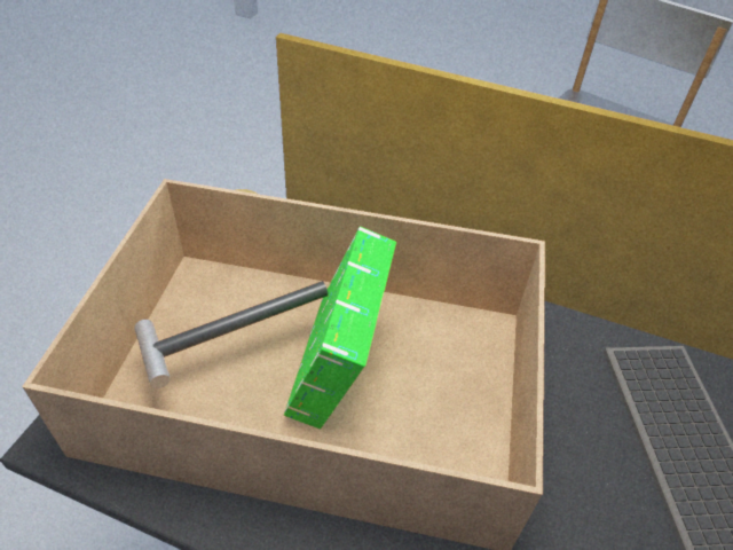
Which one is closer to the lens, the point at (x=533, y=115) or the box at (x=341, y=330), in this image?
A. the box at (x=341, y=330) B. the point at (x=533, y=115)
A. the box at (x=341, y=330)
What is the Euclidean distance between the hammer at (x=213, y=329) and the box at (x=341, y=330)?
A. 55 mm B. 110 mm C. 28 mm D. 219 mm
D. 219 mm
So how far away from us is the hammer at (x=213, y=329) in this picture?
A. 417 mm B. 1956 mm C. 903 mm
C. 903 mm
